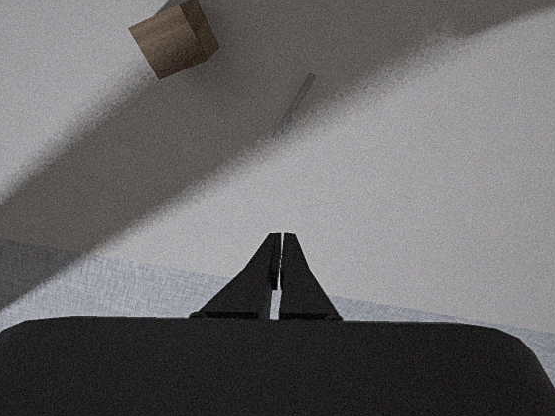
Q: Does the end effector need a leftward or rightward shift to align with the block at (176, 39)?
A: left
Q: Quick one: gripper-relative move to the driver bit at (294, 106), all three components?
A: 0.1 cm to the right, then 2.3 cm up, then 10.7 cm forward
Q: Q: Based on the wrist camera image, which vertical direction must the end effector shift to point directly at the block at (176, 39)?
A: up
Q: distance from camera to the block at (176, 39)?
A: ~18.9 cm
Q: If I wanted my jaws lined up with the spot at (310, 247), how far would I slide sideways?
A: 1.0 cm to the right
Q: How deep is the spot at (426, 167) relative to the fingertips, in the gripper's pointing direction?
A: ~11.2 cm
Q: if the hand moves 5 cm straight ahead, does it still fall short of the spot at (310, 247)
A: yes
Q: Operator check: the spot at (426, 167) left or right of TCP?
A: right
